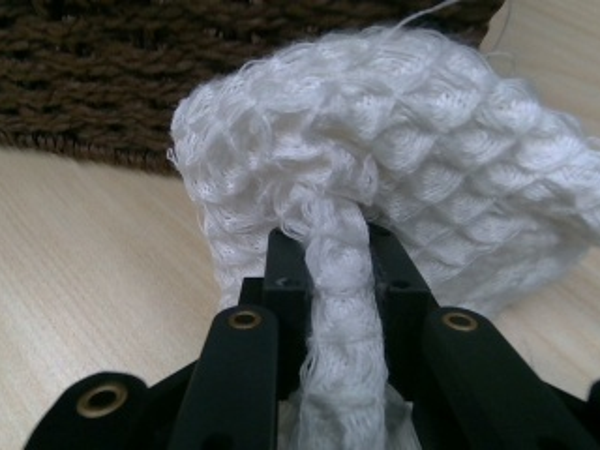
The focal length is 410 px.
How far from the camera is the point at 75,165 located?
0.160 m

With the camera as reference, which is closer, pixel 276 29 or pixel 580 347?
pixel 276 29

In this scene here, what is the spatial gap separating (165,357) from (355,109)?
0.094m

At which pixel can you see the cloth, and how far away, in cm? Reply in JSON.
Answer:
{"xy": [454, 141], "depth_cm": 8.3}

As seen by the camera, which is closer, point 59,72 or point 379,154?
point 379,154

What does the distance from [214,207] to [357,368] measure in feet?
0.176

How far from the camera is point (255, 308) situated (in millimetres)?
72

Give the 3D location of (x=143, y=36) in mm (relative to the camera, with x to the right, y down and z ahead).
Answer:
(-42, -50, 107)

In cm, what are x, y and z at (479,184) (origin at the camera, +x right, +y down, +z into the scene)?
(3.8, -0.9, 8.9)

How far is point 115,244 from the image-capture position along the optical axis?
14.4cm

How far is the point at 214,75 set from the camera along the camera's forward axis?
0.306ft

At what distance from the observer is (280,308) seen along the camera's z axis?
0.245ft

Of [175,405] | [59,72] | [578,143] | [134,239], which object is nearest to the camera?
[175,405]

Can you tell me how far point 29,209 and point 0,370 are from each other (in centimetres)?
5.9

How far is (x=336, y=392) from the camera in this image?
0.232ft

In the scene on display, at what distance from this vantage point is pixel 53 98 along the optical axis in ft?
0.430

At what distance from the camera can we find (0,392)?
119 mm
